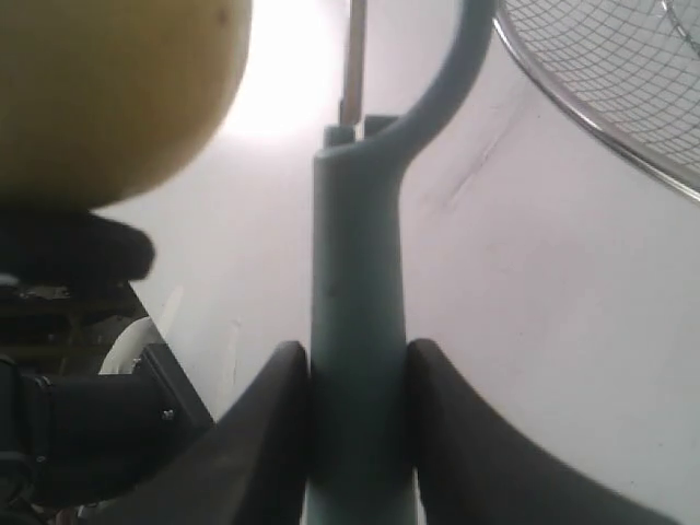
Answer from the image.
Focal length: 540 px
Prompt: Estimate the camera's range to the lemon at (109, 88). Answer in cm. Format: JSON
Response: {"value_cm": 6.2}

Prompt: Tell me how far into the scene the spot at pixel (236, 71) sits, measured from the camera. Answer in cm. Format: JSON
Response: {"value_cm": 7.9}

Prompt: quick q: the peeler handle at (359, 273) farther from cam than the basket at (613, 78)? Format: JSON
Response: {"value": false}

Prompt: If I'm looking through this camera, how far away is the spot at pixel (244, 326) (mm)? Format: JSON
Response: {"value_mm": 409}

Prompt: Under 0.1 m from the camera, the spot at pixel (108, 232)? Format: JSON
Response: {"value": true}

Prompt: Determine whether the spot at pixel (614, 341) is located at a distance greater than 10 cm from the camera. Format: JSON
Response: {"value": true}

